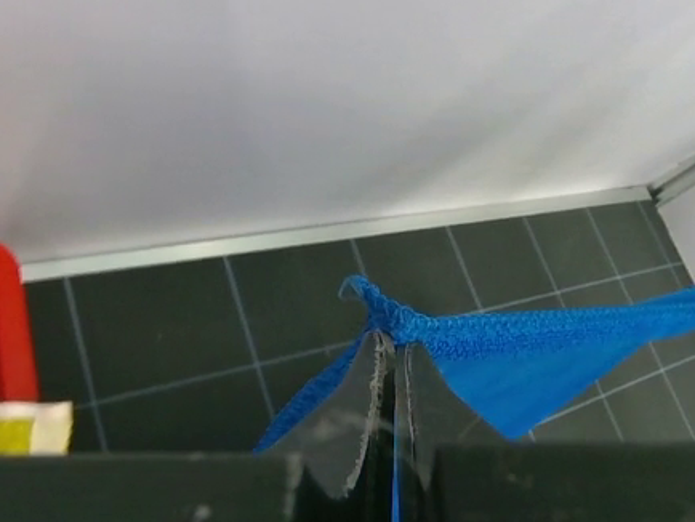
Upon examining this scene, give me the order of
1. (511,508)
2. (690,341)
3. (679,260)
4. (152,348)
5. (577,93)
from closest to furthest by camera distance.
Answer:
(511,508) → (152,348) → (577,93) → (690,341) → (679,260)

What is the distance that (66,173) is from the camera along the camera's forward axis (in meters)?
0.340

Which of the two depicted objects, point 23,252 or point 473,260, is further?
point 473,260

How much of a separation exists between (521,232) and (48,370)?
1.414ft

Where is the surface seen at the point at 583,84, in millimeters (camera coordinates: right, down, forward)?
(174, -130, 449)

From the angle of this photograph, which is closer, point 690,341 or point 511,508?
point 511,508

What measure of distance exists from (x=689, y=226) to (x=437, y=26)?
0.604 metres

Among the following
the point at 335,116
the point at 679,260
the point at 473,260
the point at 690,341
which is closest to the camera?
the point at 335,116

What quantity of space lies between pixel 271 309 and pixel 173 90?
196mm

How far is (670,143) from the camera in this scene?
0.654m

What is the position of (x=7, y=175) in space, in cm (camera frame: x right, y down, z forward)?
(-16.6, -4.2, 32.5)

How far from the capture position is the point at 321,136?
1.284 ft

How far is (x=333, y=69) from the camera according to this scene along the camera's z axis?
0.334 meters

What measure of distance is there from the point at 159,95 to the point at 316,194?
17.4cm

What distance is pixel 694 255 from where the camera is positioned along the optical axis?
2.470ft

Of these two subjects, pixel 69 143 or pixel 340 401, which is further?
pixel 69 143

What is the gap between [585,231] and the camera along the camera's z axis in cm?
66.8

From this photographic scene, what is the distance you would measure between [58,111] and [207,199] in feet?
0.424

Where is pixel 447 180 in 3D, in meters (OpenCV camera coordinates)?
(0.085, -0.068, 0.526)

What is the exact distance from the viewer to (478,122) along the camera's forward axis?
1.469 ft

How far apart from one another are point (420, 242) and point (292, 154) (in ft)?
0.625

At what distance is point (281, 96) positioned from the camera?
13.42 inches

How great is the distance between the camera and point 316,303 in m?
0.482
